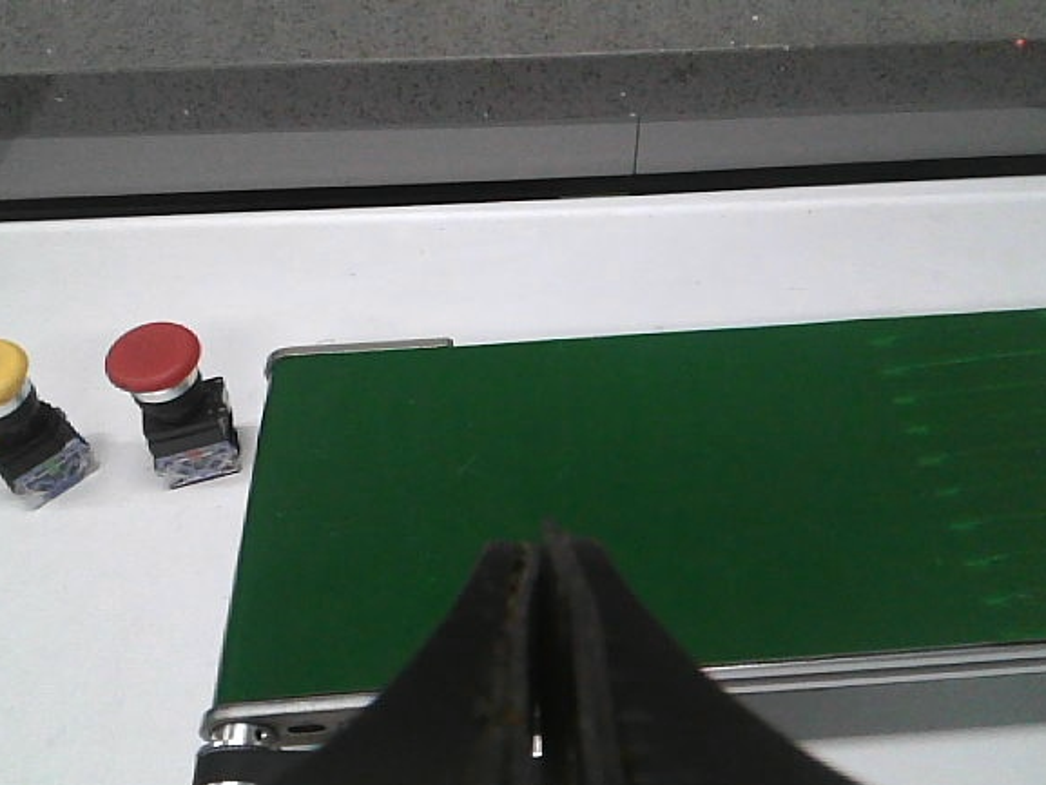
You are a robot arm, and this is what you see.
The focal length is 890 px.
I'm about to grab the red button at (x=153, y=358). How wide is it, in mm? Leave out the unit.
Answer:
38
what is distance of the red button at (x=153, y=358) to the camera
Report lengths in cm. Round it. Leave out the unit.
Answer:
37
